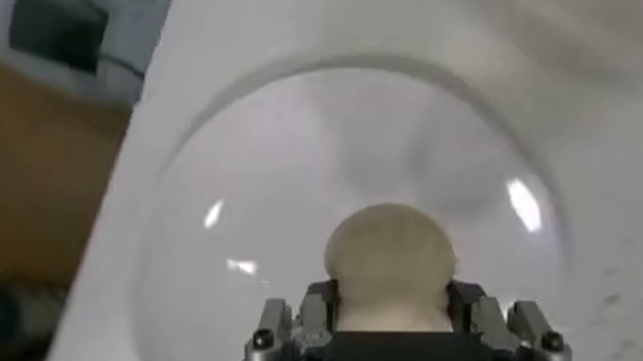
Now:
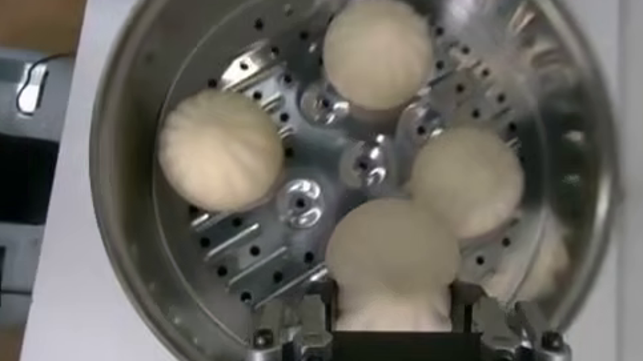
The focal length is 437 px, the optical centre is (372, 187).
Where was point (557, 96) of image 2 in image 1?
out of view
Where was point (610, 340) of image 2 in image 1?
out of view
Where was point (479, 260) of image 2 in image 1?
out of view
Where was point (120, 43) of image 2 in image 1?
out of view
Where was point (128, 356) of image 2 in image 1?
[295, 25]
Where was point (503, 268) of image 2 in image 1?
out of view
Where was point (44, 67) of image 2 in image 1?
out of view
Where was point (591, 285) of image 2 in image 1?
out of view
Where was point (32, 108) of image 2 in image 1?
out of view
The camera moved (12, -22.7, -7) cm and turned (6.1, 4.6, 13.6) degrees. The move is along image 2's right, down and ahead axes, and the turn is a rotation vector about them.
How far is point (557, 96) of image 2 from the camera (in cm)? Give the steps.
Same point in image 1: out of view, so can't triangulate
Estimated depth ≈ 28.6 cm
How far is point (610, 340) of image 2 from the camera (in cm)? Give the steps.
Same point in image 1: out of view, so can't triangulate
Estimated depth ≈ 47.0 cm
